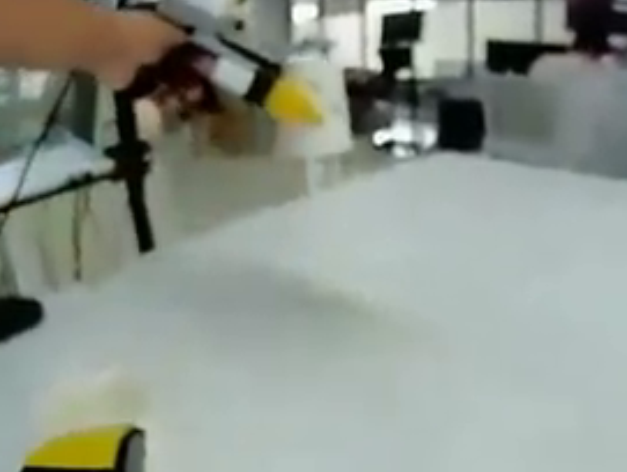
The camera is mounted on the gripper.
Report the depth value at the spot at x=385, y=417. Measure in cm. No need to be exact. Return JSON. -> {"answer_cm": 37}
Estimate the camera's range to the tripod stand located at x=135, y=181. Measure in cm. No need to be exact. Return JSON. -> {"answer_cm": 85}
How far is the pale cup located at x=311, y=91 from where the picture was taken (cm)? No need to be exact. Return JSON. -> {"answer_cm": 40}
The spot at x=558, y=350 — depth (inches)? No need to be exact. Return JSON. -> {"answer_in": 16}
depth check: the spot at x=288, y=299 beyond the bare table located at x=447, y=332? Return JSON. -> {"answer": true}
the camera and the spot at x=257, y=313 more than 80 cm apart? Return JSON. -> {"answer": false}
